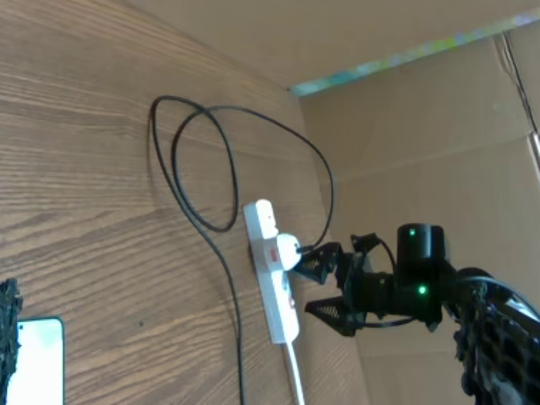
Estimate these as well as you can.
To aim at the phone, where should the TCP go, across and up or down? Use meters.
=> Left by 0.146 m / down by 0.218 m
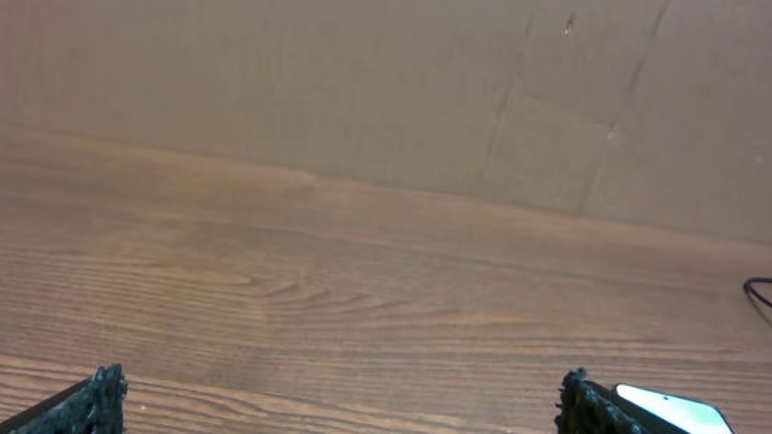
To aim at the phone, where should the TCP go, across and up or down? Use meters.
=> Right by 0.245 m / down by 0.183 m
